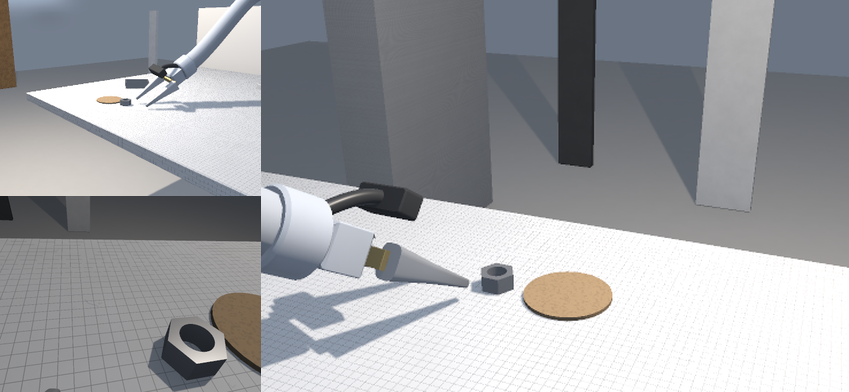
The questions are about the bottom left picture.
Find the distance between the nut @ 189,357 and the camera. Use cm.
It's 10.2 centimeters away.
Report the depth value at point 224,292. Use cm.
The camera is 18.5 centimeters from point 224,292.
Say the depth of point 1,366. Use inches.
Close to 4.0 inches.
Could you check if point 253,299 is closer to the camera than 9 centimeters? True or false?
False.
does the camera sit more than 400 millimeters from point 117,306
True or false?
False.
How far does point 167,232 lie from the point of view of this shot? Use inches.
81.8 inches or so.
